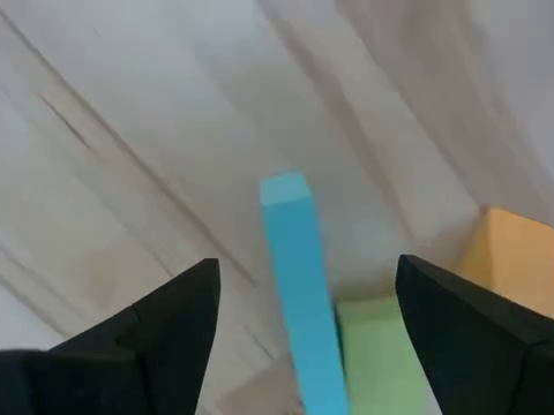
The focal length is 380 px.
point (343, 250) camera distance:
0.138 m
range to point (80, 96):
0.119 m
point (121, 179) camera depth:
0.127 m
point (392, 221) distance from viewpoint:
0.136 m
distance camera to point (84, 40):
0.114 m
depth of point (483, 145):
0.129 m
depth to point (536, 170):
0.132 m
